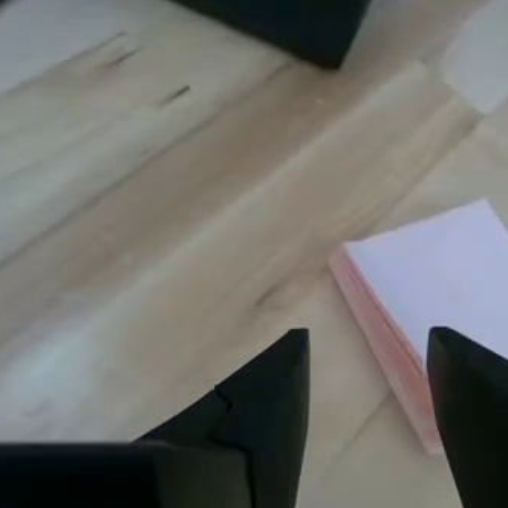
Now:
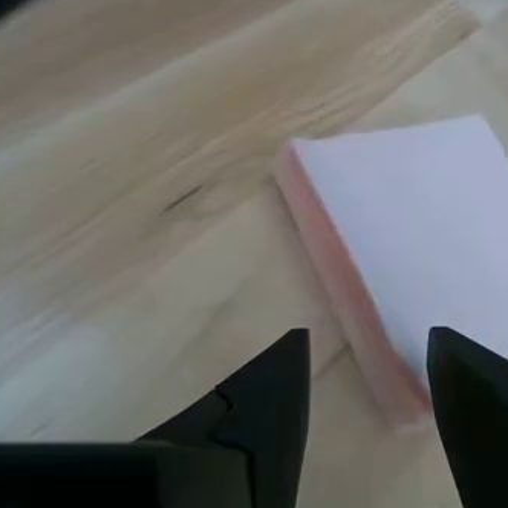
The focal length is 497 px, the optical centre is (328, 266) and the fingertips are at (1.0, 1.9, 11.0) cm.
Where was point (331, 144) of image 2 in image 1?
[370, 246]
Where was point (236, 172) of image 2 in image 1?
[301, 270]
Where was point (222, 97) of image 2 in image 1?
[287, 212]
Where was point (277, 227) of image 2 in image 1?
[334, 309]
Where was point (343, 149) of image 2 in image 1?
[380, 248]
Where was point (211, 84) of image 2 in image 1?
[279, 203]
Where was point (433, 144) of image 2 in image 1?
[448, 233]
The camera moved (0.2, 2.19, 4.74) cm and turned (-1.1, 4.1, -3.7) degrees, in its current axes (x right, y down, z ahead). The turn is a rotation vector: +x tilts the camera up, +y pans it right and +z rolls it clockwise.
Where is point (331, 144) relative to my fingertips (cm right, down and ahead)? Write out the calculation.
In image 1: (370, 246)
Lens distortion: small
Without the rotation = (370, 246) rotated by (1.1, -4.1, 3.7) degrees = (336, 238)
Disparity in y = 238 - 144 = 94 px
Pixels from centre = 238 - 266 = -28 px
Depth = (focal length * move down - pixels from centre * move ahead) / disparity = (497 * 2.19 - (-28) * 4.74) / 94 = (1088.43 - (-132.72)) / 94 = 1221.15 / 94 = 13.0 cm
Right of the camera = (x - centre x) * depth / focal length = (331 - 328) * 13.0 / 497 = 0.1 cm
Down from the camera = (y - centre y) * depth / focal length = (144 - 266) * 13.0 / 497 = -3.2 cm
From the fingertips = (right, down, depth) - fingertips = (0.1, -3.2, 13.0) - (1.0, 1.9, 11.0) = (-0.9, -5.1, 2.0) cm
Between the fingers? no
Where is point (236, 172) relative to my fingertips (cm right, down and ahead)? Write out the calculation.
In image 1: (301, 270)
Lens distortion: small
Without the rotation = (301, 270) rotated by (1.1, -4.1, 3.7) degrees = (265, 258)
Disparity in y = 258 - 172 = 86 px
Pixels from centre = 258 - 266 = -8 px
Depth = (focal length * move down - pixels from centre * move ahead) / disparity = (497 * 2.19 - (-8) * 4.74) / 86 = (1088.43 - (-37.92)) / 86 = 1126.35 / 86 = 13.1 cm
Right of the camera = (x - centre x) * depth / focal length = (236 - 328) * 13.1 / 497 = -2.4 cm
Down from the camera = (y - centre y) * depth / focal length = (172 - 266) * 13.1 / 497 = -2.5 cm
From the fingertips = (right, down, depth) - fingertips = (-2.4, -2.5, 13.1) - (1.0, 1.9, 11.0) = (-3.4, -4.4, 2.1) cm
Between the fingers? no
